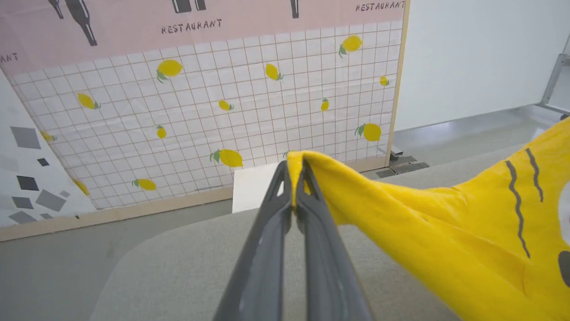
Estimate the distance from the camera to the point at (104, 272). Answer in meters.
=> Approximately 0.75 m
What is the distance between the point at (125, 22) and the point at (95, 257), measured point to point (meters)?
=> Approximately 0.81 m
Figure out whether the point at (427, 106) or the point at (95, 257) is nearer the camera.
=> The point at (95, 257)
